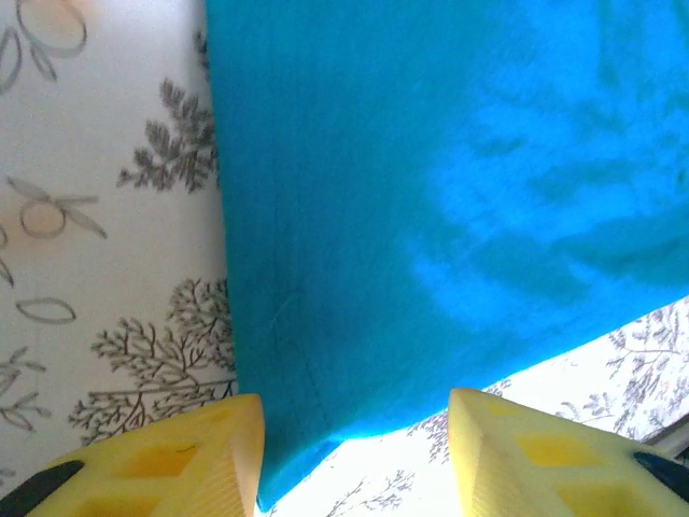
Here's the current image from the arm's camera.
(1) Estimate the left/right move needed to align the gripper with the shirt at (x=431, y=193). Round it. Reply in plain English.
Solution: Centering the tool tip on the shirt at (x=431, y=193) calls for a sideways translation of 1 inch right.
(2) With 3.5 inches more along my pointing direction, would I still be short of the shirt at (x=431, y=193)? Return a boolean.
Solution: False
